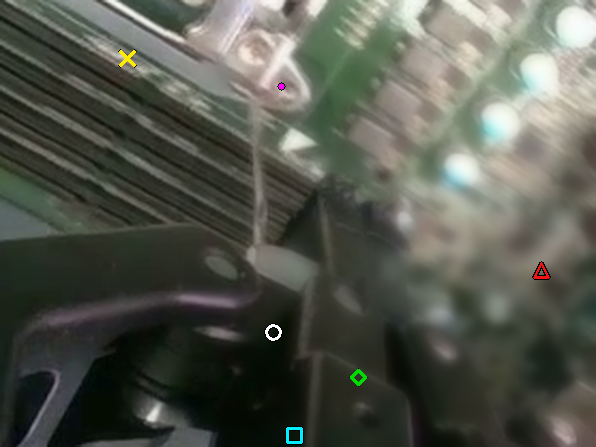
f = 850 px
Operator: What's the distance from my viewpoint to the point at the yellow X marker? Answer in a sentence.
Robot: The depth is 20.1 centimeters.
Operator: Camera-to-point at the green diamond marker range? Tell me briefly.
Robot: 9.8 centimeters or so.
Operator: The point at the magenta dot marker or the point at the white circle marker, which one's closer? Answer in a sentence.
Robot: That would be the point at the white circle marker.
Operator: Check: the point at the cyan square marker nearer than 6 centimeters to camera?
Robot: no
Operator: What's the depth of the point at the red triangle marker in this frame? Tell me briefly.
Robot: Roughly 23.0 centimeters from the viewpoint.
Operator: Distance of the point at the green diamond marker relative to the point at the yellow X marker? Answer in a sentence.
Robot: It's about 12.7 centimeters.
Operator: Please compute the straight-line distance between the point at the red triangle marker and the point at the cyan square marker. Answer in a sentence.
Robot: The distance is about 15.8 centimeters.
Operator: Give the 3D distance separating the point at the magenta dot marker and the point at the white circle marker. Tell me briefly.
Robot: Estimated: 10.3 centimeters.
